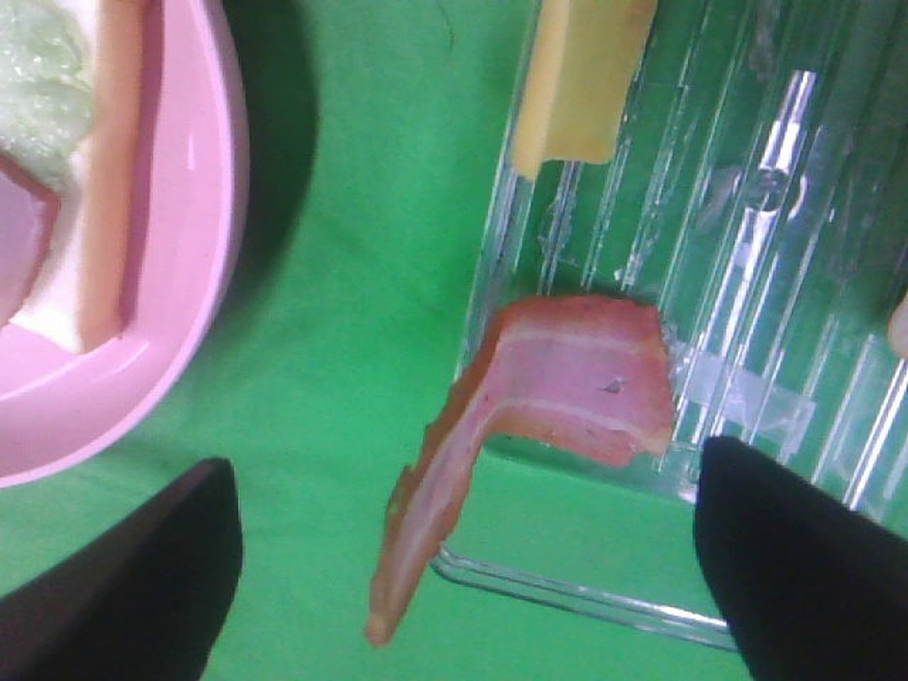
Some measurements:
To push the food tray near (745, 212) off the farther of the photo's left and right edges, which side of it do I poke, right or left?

right

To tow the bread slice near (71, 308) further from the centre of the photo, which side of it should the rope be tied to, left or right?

left

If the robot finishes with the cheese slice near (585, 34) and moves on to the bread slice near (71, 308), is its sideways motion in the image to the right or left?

left

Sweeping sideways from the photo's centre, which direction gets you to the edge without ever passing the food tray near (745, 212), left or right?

left

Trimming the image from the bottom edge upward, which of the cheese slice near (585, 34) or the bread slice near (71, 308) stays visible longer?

the cheese slice

